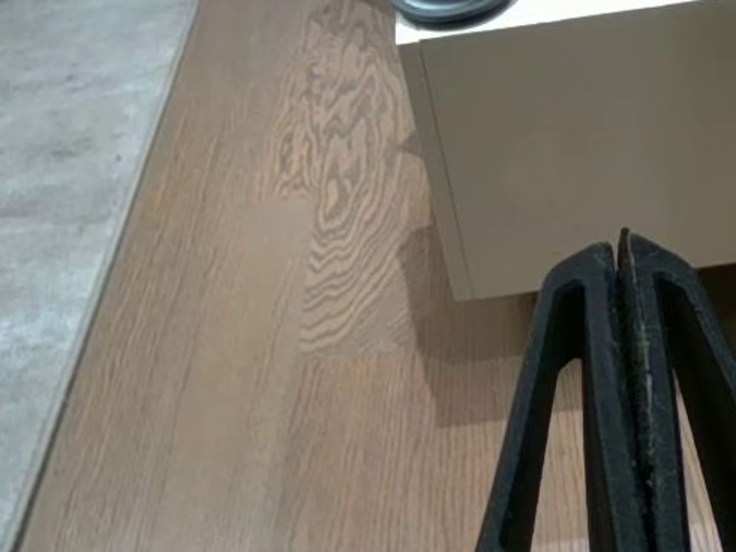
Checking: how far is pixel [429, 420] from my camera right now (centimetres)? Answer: Seen from the camera, pixel [429, 420] lies at a depth of 99.9 centimetres.
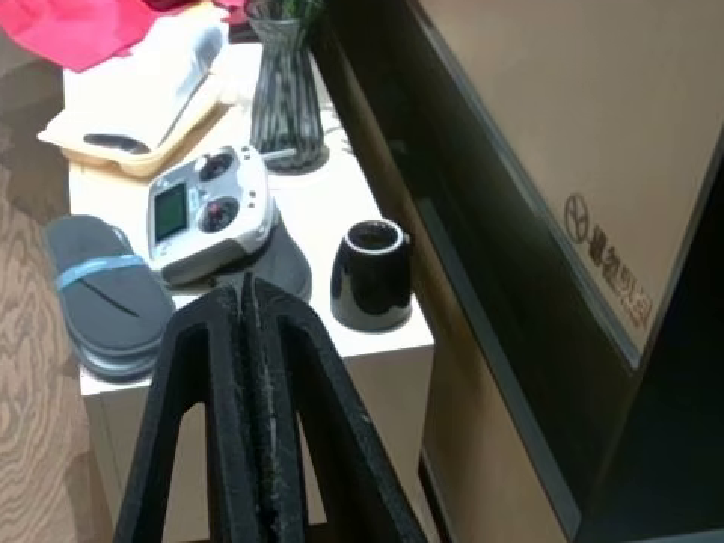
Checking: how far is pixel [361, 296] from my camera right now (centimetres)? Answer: Seen from the camera, pixel [361, 296] lies at a depth of 104.5 centimetres.
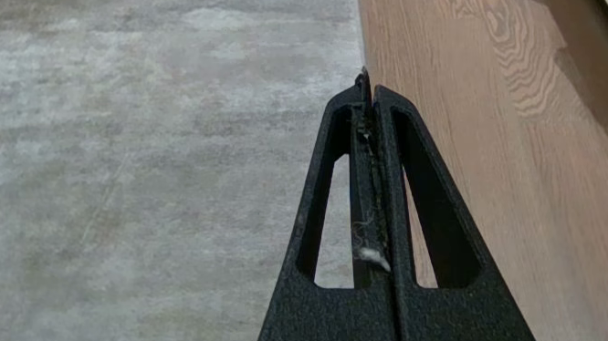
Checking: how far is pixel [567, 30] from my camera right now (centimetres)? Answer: Seen from the camera, pixel [567, 30] lies at a depth of 119.9 centimetres.
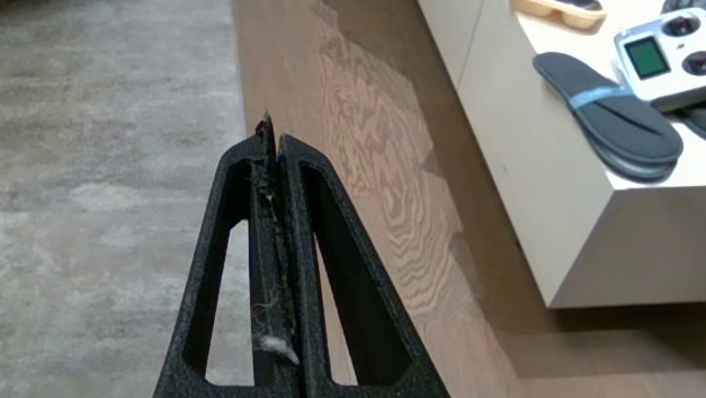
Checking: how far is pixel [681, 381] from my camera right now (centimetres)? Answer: Seen from the camera, pixel [681, 381] lies at a depth of 134.9 centimetres.
